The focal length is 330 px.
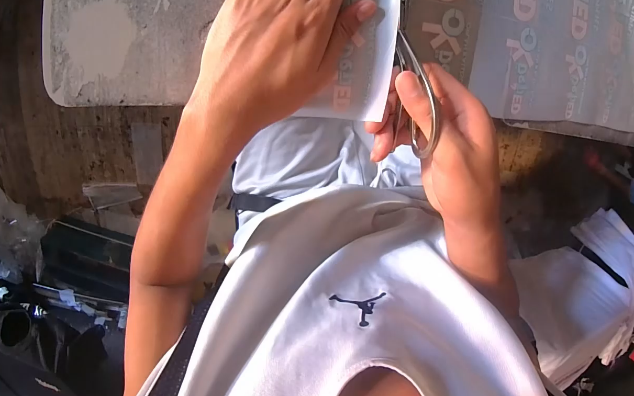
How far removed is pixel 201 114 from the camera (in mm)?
212

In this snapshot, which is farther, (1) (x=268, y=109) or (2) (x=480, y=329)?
(2) (x=480, y=329)

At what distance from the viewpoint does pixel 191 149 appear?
0.226 meters

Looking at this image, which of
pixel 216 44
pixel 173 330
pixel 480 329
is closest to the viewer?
pixel 216 44

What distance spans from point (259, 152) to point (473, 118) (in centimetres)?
31.1

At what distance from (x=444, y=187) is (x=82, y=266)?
1290 millimetres

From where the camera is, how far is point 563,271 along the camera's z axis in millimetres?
753

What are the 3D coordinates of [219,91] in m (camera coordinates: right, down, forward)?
(-0.067, -0.071, 0.205)

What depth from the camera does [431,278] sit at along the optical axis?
1.044ft

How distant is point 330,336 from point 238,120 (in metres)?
0.176

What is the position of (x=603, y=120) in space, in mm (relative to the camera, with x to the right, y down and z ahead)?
(404, -96, 313)

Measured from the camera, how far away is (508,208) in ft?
4.519

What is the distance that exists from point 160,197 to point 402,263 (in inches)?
10.20

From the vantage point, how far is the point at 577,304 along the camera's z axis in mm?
633

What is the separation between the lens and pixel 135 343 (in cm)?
26.3

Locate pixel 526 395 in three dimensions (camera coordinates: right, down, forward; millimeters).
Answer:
(163, 168, 186)

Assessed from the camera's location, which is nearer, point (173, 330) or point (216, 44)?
point (216, 44)

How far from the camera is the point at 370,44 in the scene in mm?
224

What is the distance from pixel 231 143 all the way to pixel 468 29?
8.92 inches

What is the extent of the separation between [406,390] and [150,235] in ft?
0.861

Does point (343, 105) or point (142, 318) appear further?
point (142, 318)

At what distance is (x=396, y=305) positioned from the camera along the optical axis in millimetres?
281

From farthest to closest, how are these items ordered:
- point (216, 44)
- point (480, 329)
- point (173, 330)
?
1. point (173, 330)
2. point (480, 329)
3. point (216, 44)
